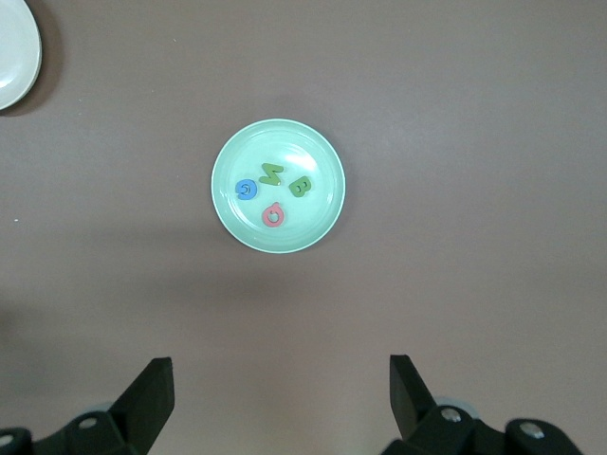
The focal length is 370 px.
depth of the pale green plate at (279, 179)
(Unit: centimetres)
56.2 cm
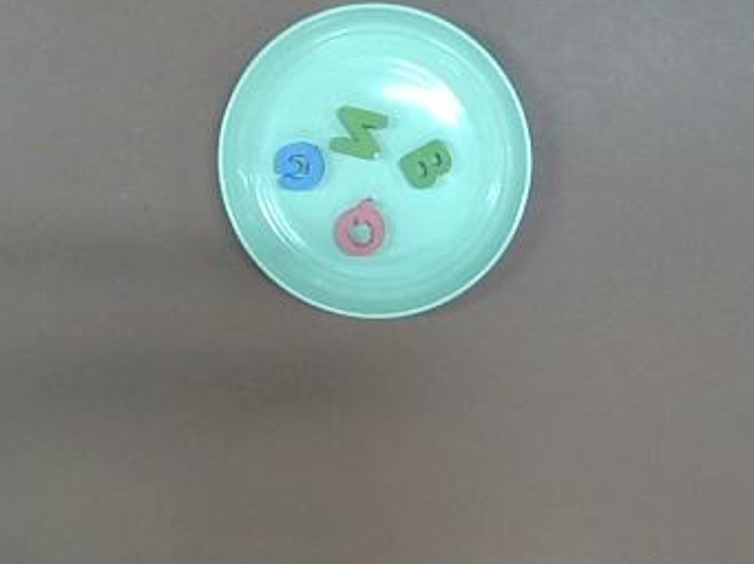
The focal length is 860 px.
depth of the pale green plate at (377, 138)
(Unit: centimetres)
56.1 cm
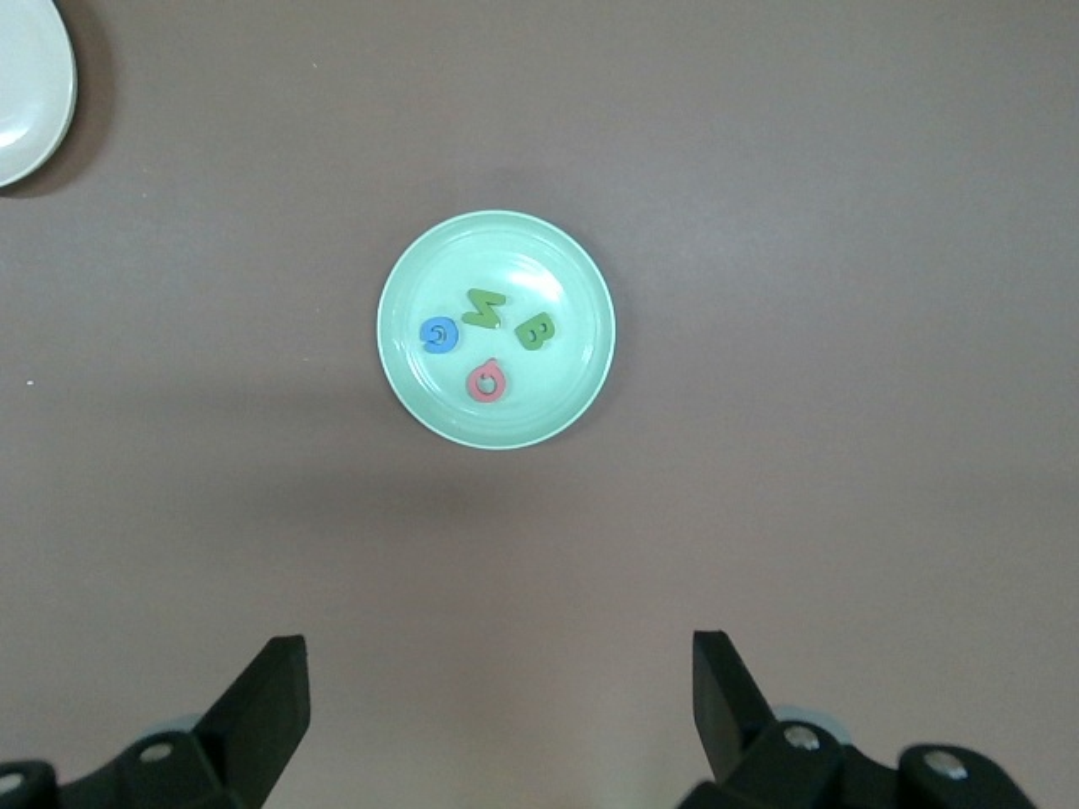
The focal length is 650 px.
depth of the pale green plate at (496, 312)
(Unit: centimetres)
56.2 cm
